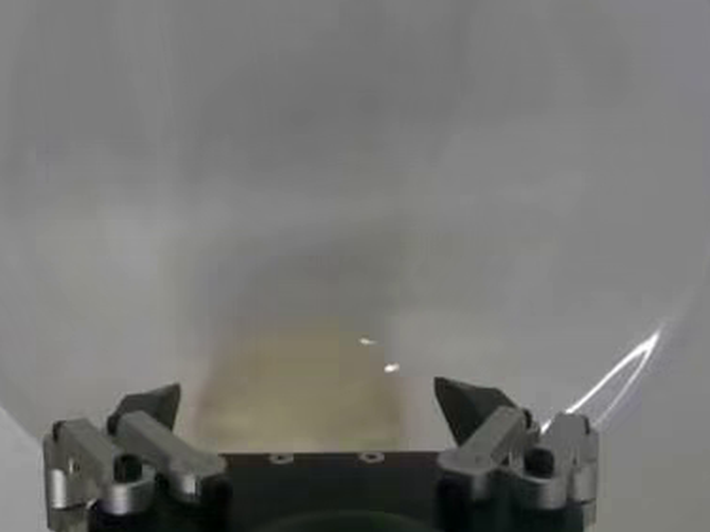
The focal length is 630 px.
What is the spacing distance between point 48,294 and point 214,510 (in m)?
0.125

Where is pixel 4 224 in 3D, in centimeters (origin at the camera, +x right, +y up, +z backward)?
(-12.9, 1.5, -21.5)

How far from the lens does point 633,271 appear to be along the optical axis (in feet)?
0.899

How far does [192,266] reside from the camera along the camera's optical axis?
24.1 cm

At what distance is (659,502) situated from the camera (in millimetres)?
312

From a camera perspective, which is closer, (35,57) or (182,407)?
(35,57)

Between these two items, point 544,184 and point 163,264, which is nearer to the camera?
point 163,264

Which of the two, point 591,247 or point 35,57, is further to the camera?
point 591,247

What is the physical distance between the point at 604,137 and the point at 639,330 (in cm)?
8.3

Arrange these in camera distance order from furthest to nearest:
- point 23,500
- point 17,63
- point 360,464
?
1. point 23,500
2. point 17,63
3. point 360,464

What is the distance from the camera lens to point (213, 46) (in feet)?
0.754

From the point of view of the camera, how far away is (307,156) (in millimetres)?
245

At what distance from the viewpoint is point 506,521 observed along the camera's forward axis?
0.494 feet

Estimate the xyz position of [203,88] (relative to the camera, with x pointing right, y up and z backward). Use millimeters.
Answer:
(-58, 68, -231)

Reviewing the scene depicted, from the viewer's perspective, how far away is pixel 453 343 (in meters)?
0.268

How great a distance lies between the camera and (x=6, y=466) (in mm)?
238

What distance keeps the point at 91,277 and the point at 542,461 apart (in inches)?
6.64

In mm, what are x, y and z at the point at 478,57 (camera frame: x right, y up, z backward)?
(48, 83, -252)

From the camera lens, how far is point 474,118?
256 mm

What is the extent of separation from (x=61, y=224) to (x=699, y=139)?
0.255 m

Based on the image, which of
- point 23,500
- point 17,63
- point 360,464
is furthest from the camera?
point 23,500

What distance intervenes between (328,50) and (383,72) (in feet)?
0.077

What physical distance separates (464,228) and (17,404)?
19.0 centimetres
